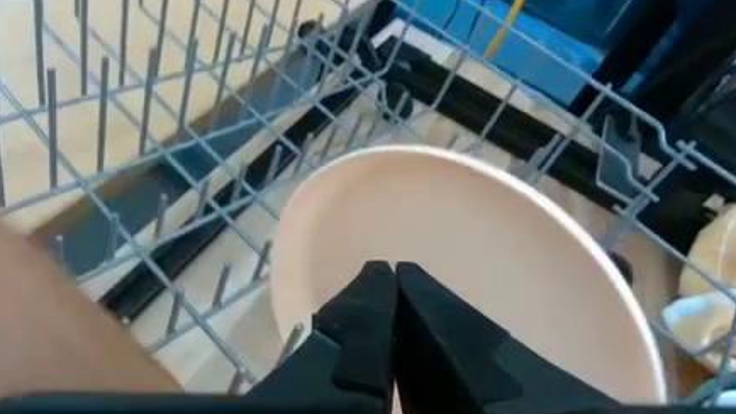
Point <192, 173> appears at a camera distance of 41.7 cm.
When point <43, 116> and point <156, 27> are compared by distance to the camera, the closer is point <43, 116>.
The actual distance between point <192, 173> and point <545, 362> is close to 38.6 cm.
The distance from the camera to point <441, 296> is 8.9 cm.
Of point <675, 107> and point <545, 362>, the shallower in depth is point <545, 362>.
The distance between the camera and point <299, 61> comes out to 58.7 cm.
The Euclidean distance from point <43, 116> to point <441, 296> measures 41.4 cm.
The estimated distance from point <299, 61> to point <156, 27> is 15.0 cm.
